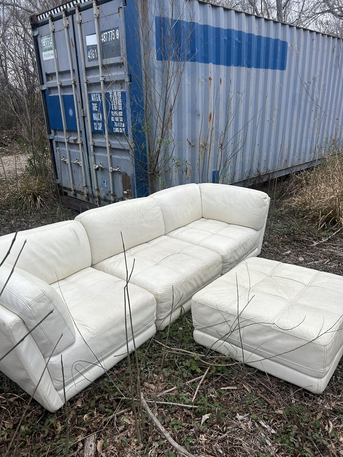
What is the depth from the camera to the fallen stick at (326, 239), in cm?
393.9
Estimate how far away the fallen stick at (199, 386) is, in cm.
197.9
